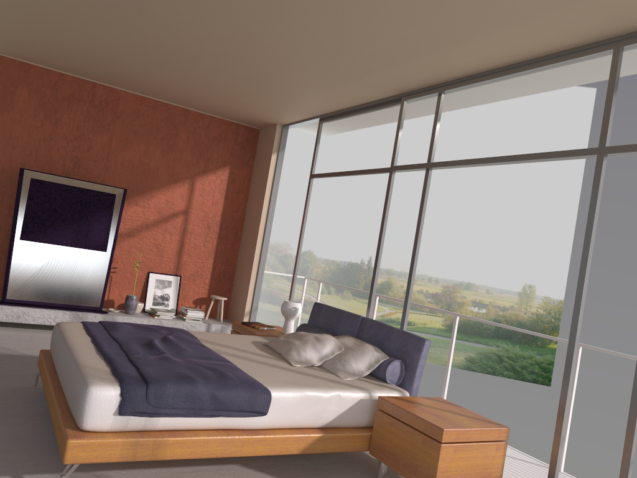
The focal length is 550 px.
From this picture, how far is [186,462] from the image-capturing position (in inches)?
136

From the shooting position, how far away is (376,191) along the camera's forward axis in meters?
24.5

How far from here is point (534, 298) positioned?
914 inches

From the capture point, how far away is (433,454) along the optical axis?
10.4 ft

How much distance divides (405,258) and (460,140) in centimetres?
565

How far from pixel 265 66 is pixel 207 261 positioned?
346cm

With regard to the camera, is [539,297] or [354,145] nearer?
[539,297]

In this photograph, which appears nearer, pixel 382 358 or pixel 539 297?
pixel 382 358

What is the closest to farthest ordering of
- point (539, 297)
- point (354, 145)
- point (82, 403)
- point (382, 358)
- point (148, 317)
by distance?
1. point (82, 403)
2. point (382, 358)
3. point (148, 317)
4. point (539, 297)
5. point (354, 145)

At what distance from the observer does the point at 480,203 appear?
2378 cm

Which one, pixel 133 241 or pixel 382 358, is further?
pixel 133 241

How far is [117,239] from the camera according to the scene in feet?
24.1

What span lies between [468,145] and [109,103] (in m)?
19.3

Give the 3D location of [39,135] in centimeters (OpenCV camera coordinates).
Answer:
(-344, -127, 681)

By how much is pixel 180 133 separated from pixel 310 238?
1727 centimetres

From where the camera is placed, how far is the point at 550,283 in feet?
76.0

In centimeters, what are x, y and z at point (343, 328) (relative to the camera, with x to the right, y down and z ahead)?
(23, 81, 499)

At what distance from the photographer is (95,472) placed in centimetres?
312

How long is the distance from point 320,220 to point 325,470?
2122 cm

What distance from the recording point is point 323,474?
12.0 feet

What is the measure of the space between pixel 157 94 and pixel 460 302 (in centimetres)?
1891

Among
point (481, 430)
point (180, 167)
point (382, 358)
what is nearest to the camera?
point (481, 430)

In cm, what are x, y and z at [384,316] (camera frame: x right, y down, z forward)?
(287, 339, 2413)
